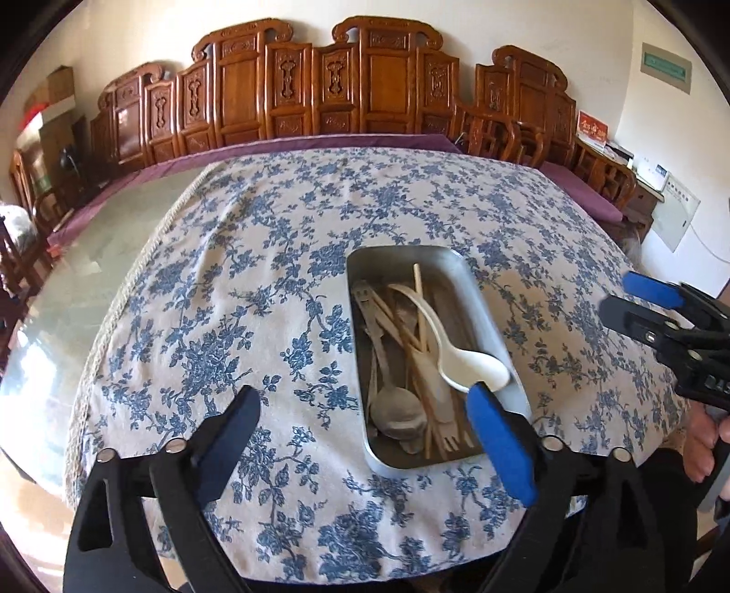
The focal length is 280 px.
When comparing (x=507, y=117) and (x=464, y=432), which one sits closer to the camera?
(x=464, y=432)

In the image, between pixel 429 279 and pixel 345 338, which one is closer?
pixel 345 338

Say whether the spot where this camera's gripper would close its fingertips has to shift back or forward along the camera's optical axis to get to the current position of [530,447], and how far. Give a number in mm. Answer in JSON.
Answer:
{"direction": "back", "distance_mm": 65}

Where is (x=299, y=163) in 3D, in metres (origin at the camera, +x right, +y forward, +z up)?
(-0.146, 0.562, 0.331)

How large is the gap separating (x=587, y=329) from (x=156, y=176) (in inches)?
59.78

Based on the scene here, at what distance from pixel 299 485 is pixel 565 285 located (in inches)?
16.54

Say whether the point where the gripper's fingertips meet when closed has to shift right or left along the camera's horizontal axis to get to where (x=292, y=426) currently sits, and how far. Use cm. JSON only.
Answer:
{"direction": "left", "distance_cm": 5.9}

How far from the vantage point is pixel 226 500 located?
164 mm

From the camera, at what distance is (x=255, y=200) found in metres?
0.451

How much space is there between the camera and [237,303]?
29.2cm

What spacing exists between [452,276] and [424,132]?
119.7 cm

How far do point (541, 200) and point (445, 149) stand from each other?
636 millimetres

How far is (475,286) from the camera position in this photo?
251 mm

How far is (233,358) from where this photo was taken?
251mm

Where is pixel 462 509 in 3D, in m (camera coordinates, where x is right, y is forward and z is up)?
(0.077, 0.169, -0.156)

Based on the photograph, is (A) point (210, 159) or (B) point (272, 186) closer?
(B) point (272, 186)

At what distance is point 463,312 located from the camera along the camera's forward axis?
287 mm

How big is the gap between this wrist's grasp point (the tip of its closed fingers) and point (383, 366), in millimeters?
108

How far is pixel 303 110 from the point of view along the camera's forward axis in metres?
1.033

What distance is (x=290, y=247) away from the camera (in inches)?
14.23

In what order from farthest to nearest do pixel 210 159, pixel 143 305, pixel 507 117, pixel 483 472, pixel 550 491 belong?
pixel 210 159, pixel 507 117, pixel 143 305, pixel 483 472, pixel 550 491

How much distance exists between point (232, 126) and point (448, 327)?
137.4 cm

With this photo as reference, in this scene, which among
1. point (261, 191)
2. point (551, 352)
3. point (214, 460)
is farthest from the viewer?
point (261, 191)

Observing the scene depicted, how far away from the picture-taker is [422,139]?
108.3 centimetres

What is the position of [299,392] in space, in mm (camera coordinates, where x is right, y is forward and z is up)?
(-56, 227, -70)

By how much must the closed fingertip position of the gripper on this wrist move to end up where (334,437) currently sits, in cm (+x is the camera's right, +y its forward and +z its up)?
(-2.4, 7.6, -6.7)

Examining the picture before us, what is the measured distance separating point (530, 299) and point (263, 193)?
47.4 centimetres
